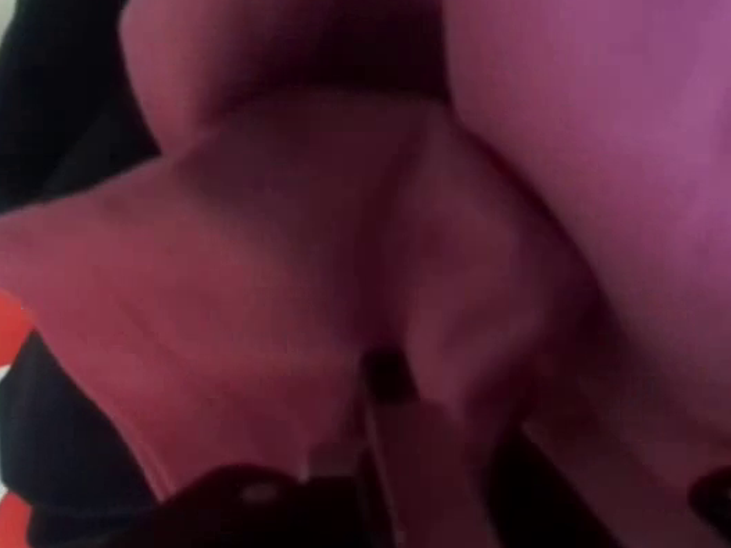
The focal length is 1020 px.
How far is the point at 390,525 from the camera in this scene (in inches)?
4.25

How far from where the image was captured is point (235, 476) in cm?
11.9

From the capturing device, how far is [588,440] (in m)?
0.134

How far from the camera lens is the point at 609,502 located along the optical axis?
0.116 m
